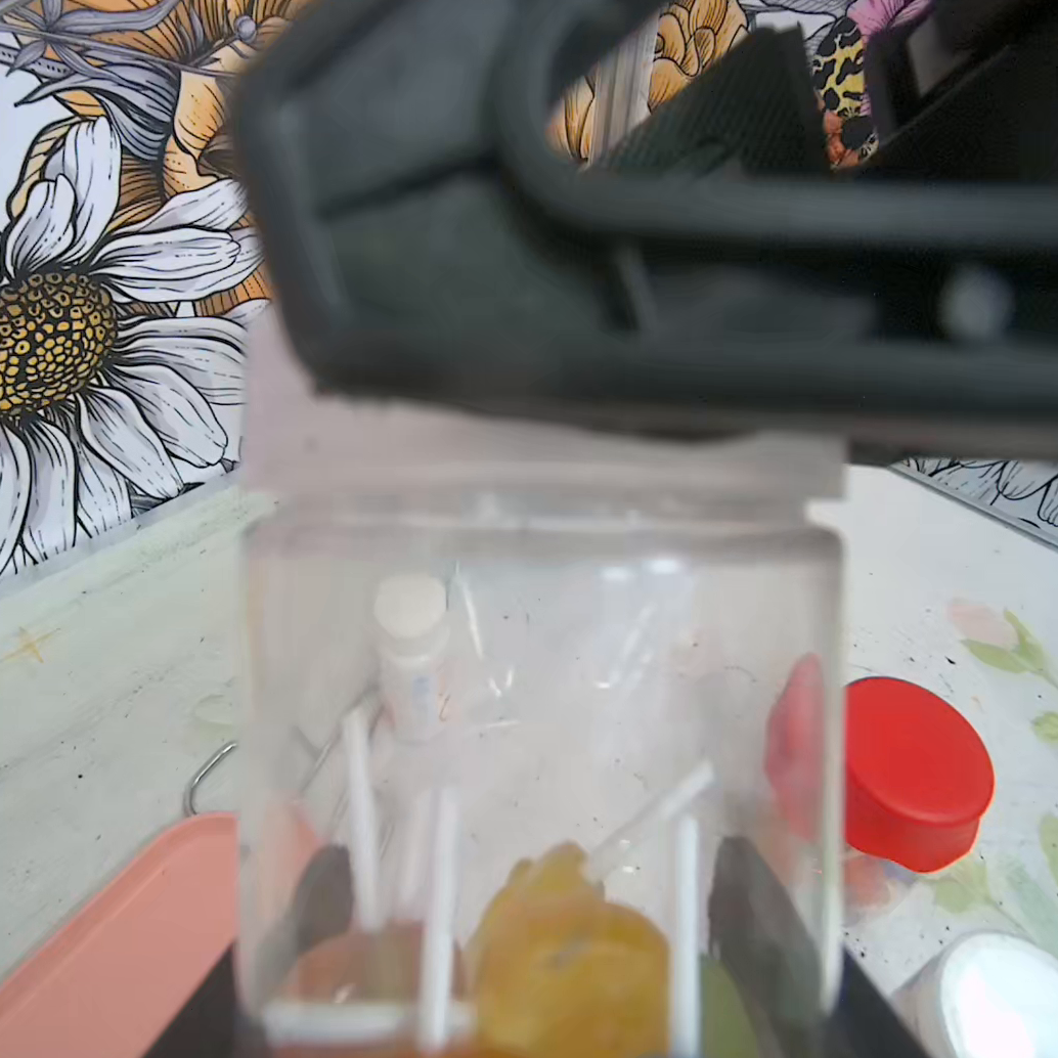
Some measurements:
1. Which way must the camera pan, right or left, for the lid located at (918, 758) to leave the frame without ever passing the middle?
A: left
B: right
A: left
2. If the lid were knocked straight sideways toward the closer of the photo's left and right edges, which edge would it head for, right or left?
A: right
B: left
A: right
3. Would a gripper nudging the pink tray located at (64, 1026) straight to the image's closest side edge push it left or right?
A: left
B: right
A: left
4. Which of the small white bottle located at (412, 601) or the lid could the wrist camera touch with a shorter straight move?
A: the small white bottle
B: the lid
A: the small white bottle
